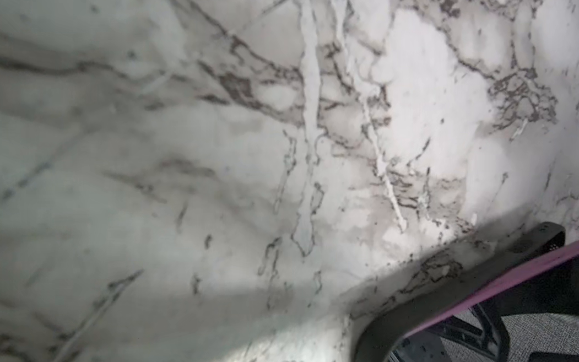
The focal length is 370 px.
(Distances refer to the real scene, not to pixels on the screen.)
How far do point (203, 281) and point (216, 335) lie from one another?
0.044 feet

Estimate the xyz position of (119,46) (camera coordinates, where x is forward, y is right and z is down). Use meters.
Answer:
(0.068, -0.028, -0.021)

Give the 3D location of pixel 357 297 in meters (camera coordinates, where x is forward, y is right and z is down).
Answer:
(0.111, 0.022, 0.034)

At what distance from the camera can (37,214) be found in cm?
6.5

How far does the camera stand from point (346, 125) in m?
0.098

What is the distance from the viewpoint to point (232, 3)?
7.7 cm

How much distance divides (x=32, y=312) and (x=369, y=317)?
0.289 feet

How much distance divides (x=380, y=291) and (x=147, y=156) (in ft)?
0.267

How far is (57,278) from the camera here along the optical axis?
0.223 feet

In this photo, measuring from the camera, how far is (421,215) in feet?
0.401

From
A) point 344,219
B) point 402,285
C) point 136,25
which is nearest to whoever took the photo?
point 136,25

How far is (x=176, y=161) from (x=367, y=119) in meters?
0.052

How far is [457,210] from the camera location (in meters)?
0.134

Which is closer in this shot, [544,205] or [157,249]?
[157,249]

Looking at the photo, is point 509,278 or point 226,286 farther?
point 509,278

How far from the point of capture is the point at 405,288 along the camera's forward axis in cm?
12.4

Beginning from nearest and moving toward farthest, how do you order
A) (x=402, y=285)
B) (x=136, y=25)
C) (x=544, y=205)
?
(x=136, y=25)
(x=402, y=285)
(x=544, y=205)

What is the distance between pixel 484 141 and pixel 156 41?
0.119 m

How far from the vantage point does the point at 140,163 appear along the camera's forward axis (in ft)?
0.237

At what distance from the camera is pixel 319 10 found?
0.288 feet

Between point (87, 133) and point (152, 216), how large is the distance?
1.7cm

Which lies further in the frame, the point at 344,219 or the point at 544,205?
the point at 544,205

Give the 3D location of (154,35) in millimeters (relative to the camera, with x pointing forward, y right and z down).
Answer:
(70, -23, -23)
